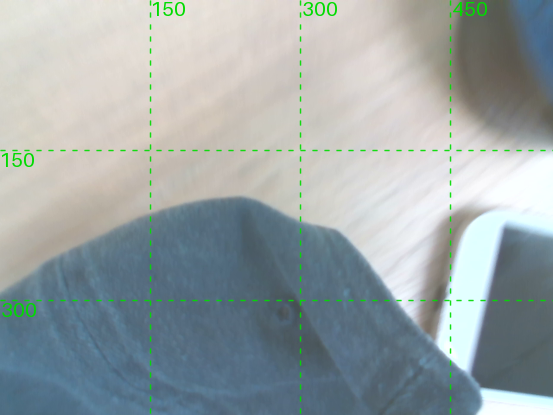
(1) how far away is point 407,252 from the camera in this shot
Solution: Depth: 19 centimetres.
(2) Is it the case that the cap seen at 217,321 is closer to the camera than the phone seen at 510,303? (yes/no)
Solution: yes
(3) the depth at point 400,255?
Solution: 19 centimetres, roughly.
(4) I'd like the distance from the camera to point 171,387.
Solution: Close to 16 centimetres.
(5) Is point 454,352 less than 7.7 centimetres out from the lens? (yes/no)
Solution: no
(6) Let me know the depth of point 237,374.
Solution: I'd say 16 centimetres.
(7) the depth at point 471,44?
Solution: About 19 centimetres from the camera.
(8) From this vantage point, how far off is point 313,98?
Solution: Maybe 18 centimetres.
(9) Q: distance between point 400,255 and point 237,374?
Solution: Around 7 centimetres, point to point.
